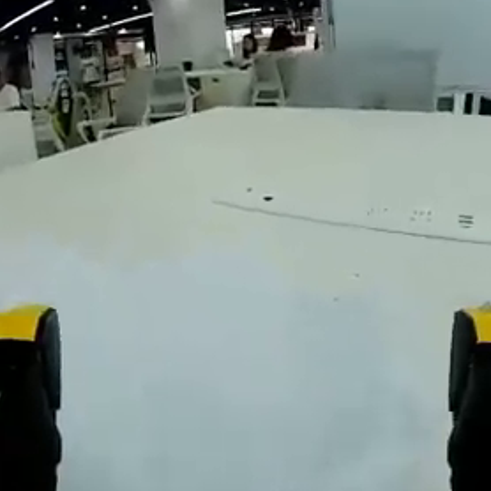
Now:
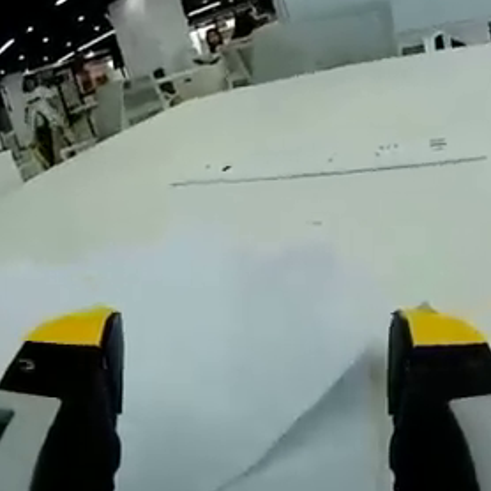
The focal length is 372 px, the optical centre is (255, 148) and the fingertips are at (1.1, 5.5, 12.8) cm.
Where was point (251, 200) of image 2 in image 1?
[286, 238]
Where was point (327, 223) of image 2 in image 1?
[360, 279]
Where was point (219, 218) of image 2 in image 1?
[256, 249]
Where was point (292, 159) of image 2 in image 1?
[328, 203]
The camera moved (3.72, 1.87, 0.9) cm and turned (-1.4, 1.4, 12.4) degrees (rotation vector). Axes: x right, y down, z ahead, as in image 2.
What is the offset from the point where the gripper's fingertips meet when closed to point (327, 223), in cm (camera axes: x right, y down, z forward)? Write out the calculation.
Same point in image 1: (360, 279)
Lens distortion: too large to triangulate
Depth ≈ 22.1 cm
Right of the camera ≈ 4.4 cm
Down from the camera ≈ 4.6 cm
From the fingertips = (right, down, depth) - fingertips = (4.4, 4.6, 22.1) - (1.1, 5.5, 12.8) = (3.3, -0.9, 9.3) cm
Would the fingertips close on that exact spot? no
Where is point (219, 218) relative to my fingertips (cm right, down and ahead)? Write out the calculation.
Same point in image 1: (256, 249)
Lens distortion: small
With the camera's turn undone = (256, 249) rotated by (1.4, -1.4, -12.4) degrees = (268, 238)
Disparity in x = 268 - 219 = 49 px
Pixels from centre = 268 - 255 = 13 px
Depth = (focal length * move right - pixels from centre * move ahead) / disparity = (372 * 3.72 - 13 * 0.9) / 49 = (1383.84 - 11.7) / 49 = 1372.14 / 49 = 28.0 cm
Right of the camera = (x - centre x) * depth / focal length = (219 - 255) * 28.0 / 372 = -2.7 cm
Down from the camera = (y - centre y) * depth / focal length = (218 - 148) * 28.0 / 372 = 5.3 cm
From the fingertips = (right, down, depth) - fingertips = (-2.7, 5.3, 28.0) - (1.1, 5.5, 12.8) = (-3.8, -0.2, 15.2) cm
Would the fingertips close on that exact spot? no
